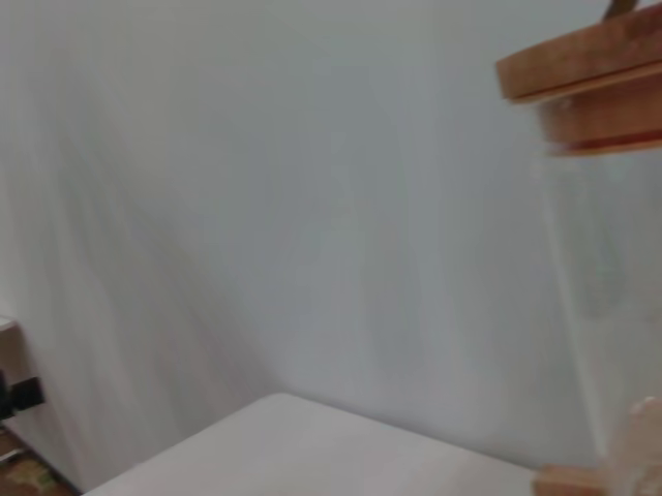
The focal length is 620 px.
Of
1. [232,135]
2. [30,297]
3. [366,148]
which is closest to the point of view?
[366,148]

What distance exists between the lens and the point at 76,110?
105.9cm

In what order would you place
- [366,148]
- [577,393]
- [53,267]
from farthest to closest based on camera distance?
[53,267] → [366,148] → [577,393]

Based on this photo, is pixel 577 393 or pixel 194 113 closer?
pixel 577 393

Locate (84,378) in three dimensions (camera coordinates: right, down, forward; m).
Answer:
(-0.637, 0.324, 1.586)

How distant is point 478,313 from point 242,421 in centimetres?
38.8

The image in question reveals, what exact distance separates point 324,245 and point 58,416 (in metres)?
1.622

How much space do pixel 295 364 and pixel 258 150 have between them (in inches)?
10.91

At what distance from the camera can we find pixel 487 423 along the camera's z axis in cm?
57.9

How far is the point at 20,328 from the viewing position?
1.931m

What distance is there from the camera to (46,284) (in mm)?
1559

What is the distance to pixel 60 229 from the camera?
1334 millimetres

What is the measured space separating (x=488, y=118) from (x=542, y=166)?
58mm

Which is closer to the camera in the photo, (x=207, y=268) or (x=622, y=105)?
(x=622, y=105)

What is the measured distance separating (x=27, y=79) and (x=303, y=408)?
2.763 ft

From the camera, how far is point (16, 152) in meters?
1.383

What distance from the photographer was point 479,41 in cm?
45.3

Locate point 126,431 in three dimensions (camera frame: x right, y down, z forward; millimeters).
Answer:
(-489, 421, 1462)

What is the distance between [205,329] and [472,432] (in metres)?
0.499

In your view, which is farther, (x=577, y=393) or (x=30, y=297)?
(x=30, y=297)

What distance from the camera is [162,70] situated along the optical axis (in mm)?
807

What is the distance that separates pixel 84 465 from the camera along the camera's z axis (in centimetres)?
192.7

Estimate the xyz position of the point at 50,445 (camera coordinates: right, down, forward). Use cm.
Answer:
(-101.2, 69.0, 222.5)
